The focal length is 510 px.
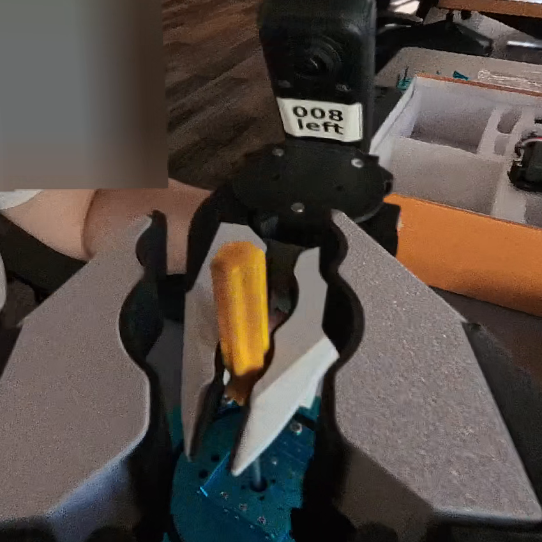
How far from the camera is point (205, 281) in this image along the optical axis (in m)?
0.209

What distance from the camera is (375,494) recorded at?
7.0 centimetres

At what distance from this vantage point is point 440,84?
67.3 cm

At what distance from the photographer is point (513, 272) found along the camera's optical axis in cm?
43.5

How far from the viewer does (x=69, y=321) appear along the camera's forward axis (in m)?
0.092

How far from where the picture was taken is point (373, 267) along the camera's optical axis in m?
0.108

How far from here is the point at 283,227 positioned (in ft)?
0.764

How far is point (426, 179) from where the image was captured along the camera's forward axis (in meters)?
0.558

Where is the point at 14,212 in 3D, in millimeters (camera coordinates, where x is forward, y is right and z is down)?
(439, -227, -53)

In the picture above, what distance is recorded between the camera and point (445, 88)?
672mm
